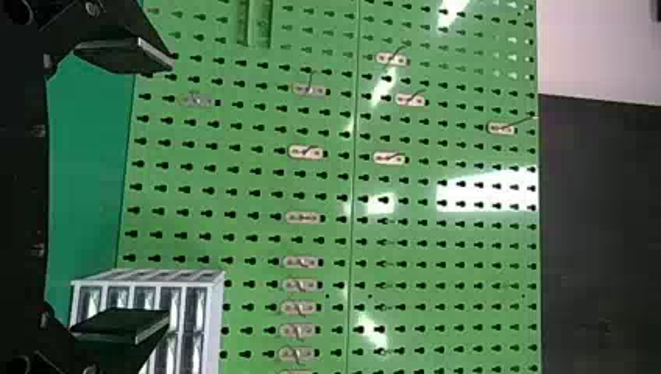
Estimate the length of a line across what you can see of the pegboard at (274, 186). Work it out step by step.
Real span ≈ 99.1 cm
Opposite edges: (127, 186), (537, 186)
Apparent span = 537 - 127 = 410 px
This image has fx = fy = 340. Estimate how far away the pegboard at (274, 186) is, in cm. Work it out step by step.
Distance from the camera = focal length · real span / apparent span = 340 · 99.1 / 410 = 82.2 cm
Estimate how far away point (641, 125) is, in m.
1.003
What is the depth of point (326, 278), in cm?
76.1
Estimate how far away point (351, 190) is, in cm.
78.7
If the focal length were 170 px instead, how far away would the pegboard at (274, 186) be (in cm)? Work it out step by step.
Distance from the camera = focal length · real span / apparent span = 170 · 99.1 / 410 = 41.1 cm
